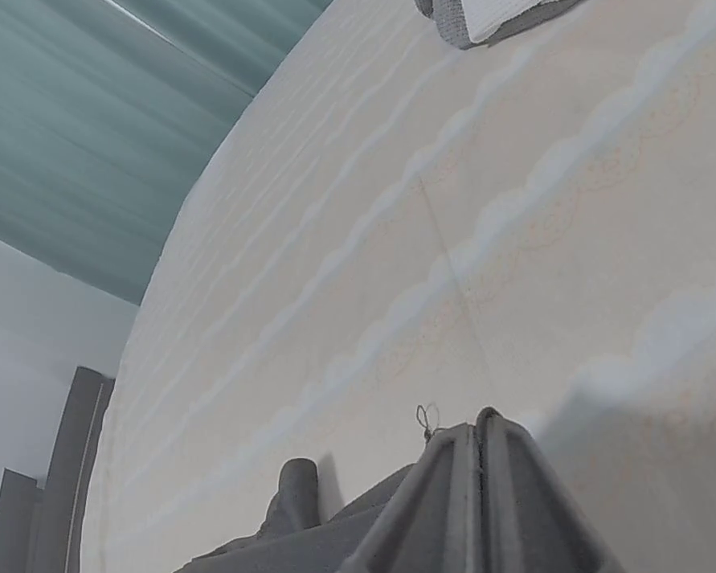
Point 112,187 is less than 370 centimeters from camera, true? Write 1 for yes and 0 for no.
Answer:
1
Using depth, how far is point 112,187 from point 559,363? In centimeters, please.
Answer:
223.3 centimeters
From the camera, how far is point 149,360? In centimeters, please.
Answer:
72.2 centimeters
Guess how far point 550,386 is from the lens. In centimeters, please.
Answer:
11.2 centimeters
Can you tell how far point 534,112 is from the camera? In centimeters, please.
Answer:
15.6 centimeters
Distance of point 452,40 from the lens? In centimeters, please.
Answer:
23.4 centimeters
